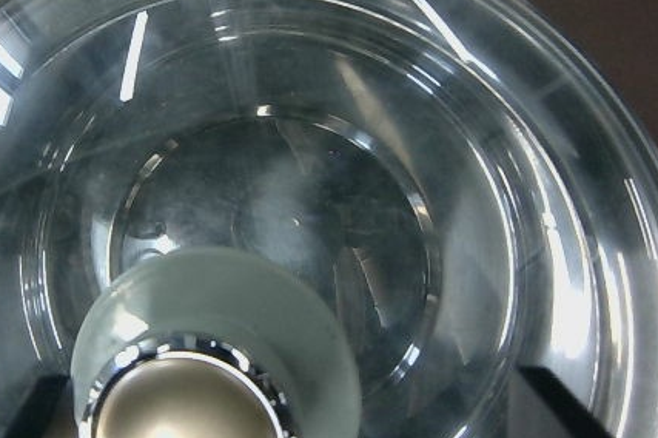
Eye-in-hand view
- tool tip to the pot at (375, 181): 13.3 cm.
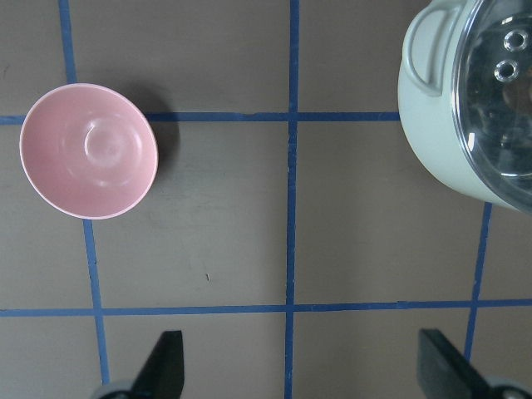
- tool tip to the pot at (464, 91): 25.2 cm.
